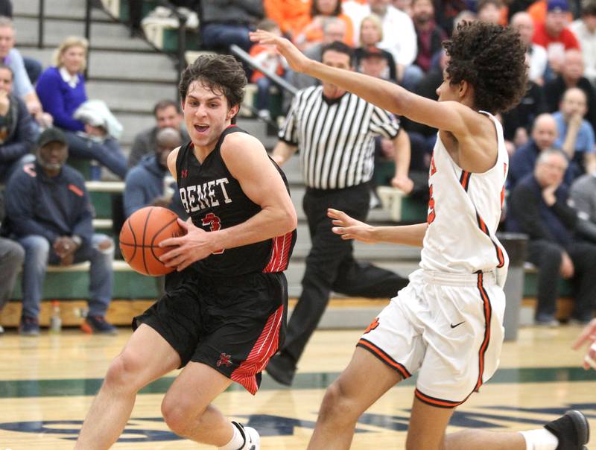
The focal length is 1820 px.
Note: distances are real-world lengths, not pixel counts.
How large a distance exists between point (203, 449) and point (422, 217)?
29.8 ft

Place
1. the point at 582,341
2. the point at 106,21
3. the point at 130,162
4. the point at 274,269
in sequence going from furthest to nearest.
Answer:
the point at 106,21 → the point at 130,162 → the point at 274,269 → the point at 582,341

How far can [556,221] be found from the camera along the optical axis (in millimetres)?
17350

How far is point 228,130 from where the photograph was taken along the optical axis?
692cm

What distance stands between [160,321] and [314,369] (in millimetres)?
5380

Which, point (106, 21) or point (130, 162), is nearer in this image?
point (130, 162)

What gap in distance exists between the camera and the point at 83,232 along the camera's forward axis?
556 inches

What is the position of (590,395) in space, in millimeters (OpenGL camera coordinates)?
(1812, -1055, -11251)

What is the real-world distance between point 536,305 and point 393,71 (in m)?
2.73

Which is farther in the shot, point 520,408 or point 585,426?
point 520,408

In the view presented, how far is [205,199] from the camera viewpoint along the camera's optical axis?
6.89m

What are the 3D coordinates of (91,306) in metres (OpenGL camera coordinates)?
(-1.61, -0.64, -14.14)

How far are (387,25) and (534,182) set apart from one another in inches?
116

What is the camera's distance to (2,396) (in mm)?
9928

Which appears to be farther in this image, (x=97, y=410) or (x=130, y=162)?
(x=130, y=162)

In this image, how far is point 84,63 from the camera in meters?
16.3

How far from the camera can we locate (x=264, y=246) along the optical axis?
7.06 meters

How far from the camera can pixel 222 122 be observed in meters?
6.88

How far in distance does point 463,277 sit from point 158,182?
8.79 m

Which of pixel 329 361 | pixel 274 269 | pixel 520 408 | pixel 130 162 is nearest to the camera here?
pixel 274 269

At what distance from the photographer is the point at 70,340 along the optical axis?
13486mm

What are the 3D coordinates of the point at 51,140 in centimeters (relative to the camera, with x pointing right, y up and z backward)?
(-188, 65, -1385)

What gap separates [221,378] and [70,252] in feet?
24.3
